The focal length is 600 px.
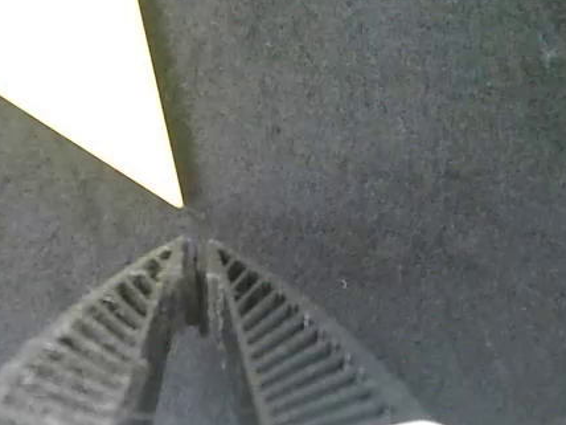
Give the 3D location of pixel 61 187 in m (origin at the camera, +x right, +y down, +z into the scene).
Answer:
(-0.050, -0.006, 0.133)

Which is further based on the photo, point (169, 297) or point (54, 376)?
point (169, 297)

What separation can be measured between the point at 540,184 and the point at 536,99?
0.065 feet

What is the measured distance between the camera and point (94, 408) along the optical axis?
85 millimetres

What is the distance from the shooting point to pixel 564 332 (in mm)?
146

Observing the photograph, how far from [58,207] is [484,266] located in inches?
3.87

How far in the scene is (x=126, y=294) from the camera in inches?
4.35

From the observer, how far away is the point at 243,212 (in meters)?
0.137

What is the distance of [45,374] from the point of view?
8.9cm

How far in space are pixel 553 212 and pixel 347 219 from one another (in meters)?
0.048

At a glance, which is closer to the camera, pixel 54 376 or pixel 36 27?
pixel 54 376

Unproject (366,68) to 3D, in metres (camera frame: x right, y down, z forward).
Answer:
(0.020, -0.034, 0.141)

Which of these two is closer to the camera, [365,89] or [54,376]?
[54,376]

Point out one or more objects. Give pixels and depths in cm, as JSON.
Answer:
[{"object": "yellow triangle", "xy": [56, 31], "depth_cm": 13.1}]

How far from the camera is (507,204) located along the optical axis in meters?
0.145

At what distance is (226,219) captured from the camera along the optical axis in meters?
0.136

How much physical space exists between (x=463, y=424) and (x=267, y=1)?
10.6 cm

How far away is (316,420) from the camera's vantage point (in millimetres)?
87
